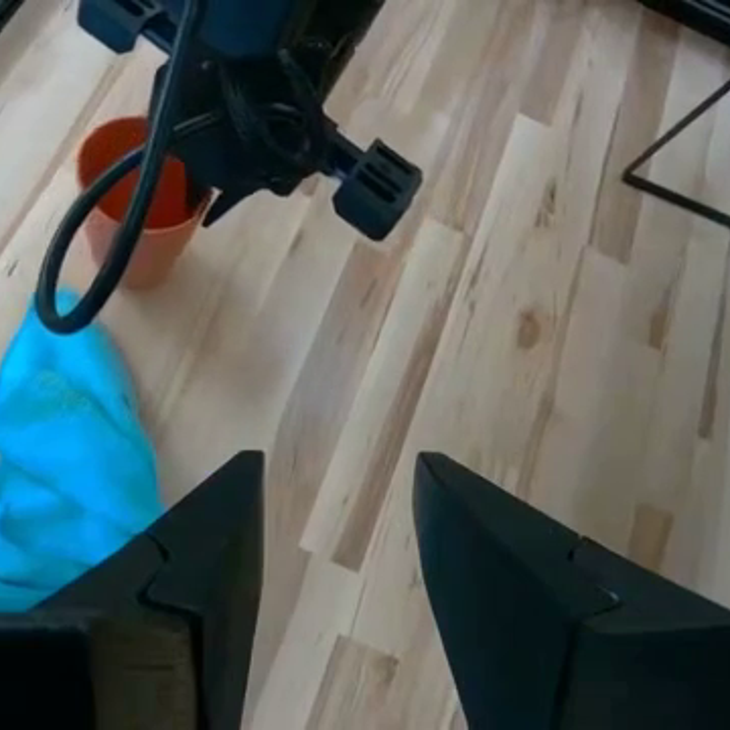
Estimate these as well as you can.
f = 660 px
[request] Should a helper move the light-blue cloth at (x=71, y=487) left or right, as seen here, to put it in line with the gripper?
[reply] right
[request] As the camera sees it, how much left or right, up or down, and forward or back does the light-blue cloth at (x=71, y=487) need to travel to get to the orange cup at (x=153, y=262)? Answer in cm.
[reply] right: 3.6 centimeters; up: 13.6 centimeters; forward: 4.9 centimeters
